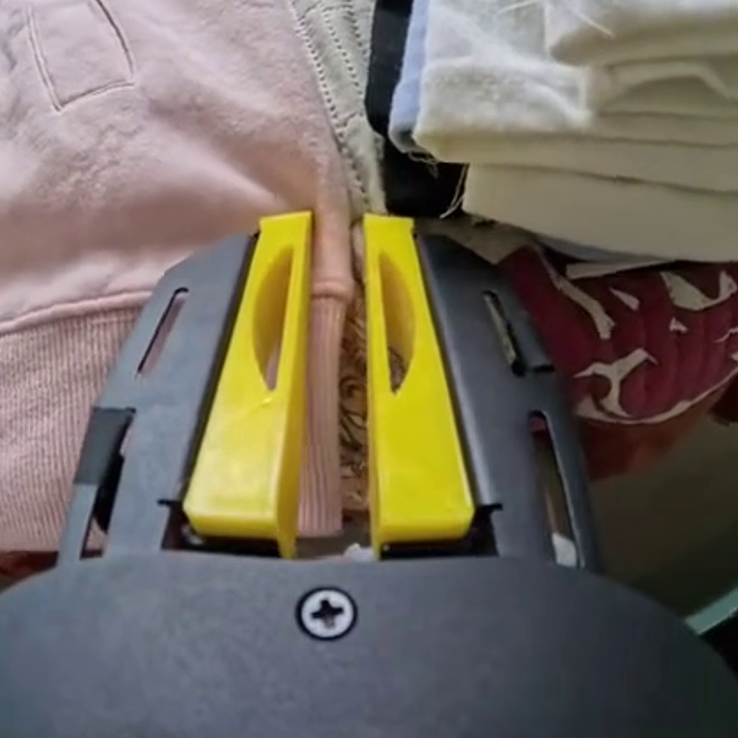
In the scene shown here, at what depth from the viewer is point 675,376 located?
0.631 ft

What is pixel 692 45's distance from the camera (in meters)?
0.08

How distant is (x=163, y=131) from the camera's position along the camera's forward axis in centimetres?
16.7

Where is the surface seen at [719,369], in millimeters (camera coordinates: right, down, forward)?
(159, 10, 201)

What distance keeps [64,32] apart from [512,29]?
0.23 meters

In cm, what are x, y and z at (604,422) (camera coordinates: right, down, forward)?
(11.0, 2.9, 22.6)

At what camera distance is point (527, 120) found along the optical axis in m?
0.12

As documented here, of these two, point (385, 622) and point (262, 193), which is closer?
point (385, 622)

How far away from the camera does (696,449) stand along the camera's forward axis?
62.7 cm

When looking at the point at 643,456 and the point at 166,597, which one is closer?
the point at 166,597

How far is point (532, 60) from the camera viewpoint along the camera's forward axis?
4.76 inches

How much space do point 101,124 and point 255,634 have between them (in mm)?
196

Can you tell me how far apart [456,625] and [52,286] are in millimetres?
168

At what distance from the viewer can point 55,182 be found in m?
0.16

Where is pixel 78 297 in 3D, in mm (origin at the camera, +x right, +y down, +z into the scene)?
(-100, -20, 153)

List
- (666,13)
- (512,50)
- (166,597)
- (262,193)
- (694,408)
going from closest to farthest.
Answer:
(166,597)
(666,13)
(512,50)
(262,193)
(694,408)

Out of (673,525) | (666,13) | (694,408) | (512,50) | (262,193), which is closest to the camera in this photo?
(666,13)

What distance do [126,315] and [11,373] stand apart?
0.05 metres

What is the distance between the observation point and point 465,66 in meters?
0.12

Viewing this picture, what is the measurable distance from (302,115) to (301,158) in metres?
0.02

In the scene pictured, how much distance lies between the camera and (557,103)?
0.389 feet

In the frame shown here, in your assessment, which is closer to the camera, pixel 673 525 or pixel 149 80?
pixel 149 80

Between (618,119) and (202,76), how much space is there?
0.545ft
